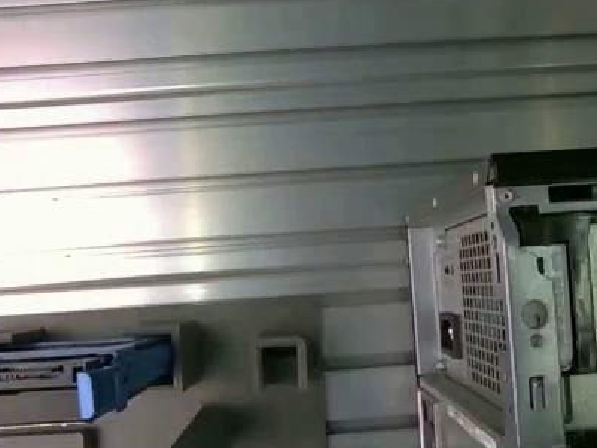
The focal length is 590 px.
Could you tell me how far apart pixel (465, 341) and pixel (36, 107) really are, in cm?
29.6 centimeters
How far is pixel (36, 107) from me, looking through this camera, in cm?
37.9 centimeters
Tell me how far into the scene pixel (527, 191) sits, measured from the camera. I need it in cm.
20.5 centimeters
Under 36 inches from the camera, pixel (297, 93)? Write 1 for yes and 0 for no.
1
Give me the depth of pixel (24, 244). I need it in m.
0.370 meters
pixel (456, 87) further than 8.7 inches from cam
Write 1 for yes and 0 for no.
1
